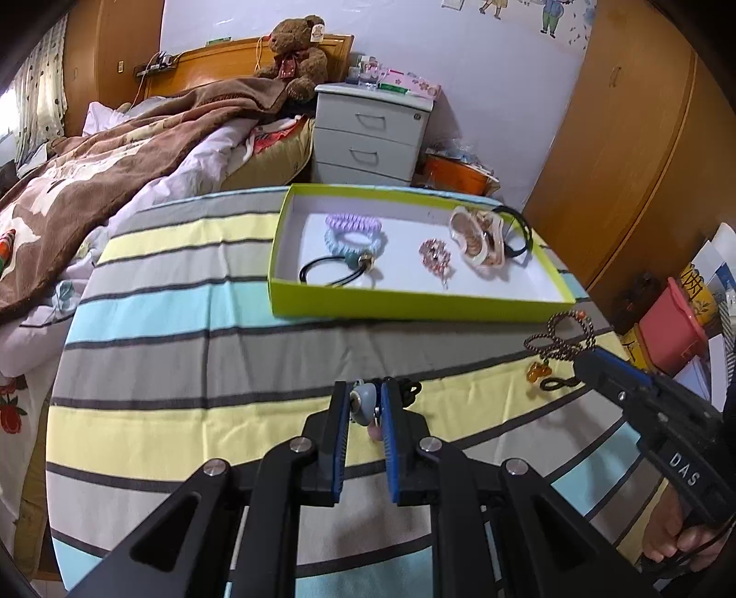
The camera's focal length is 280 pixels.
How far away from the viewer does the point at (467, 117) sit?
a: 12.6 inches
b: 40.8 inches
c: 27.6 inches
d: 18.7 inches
b
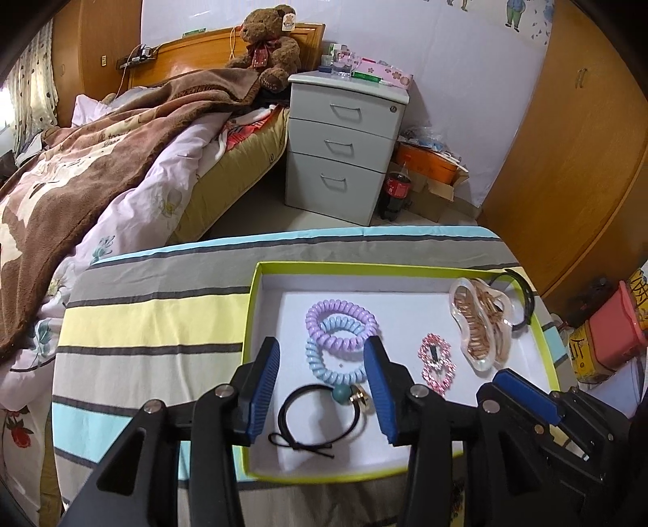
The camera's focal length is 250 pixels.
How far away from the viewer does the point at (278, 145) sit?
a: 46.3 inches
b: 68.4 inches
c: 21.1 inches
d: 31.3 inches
d
